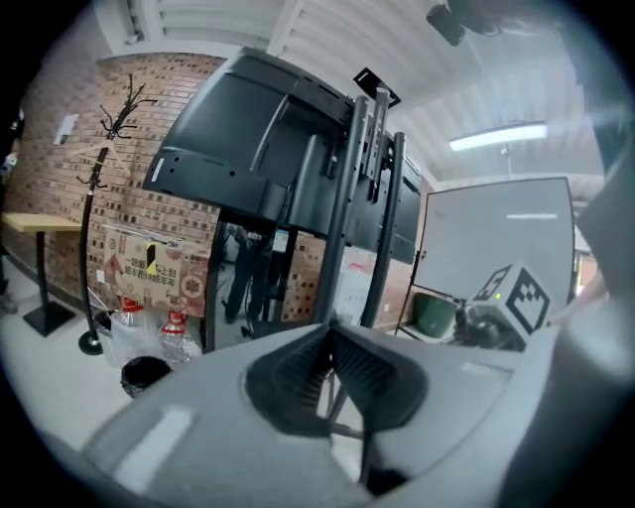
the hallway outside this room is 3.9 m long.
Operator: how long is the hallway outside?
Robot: the hallway outside is 3.9 m long.
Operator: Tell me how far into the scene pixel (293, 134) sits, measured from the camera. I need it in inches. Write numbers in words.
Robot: Fifteen inches
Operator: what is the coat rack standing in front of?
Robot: it's standing in front of a brick-patterned wall.
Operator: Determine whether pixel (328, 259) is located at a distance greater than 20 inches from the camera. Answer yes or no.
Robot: No
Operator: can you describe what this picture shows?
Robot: it's a fisheye view of a room with a big dark screen on a stand, a coat rack by a brick-patterned wall, a cardboard box, large plastic bottles, a whiteboard and a cube with a black and white marker on it, with a gripper in the foreground.
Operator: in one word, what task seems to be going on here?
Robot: calibration
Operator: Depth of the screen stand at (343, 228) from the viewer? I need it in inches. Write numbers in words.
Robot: Fourteen inches
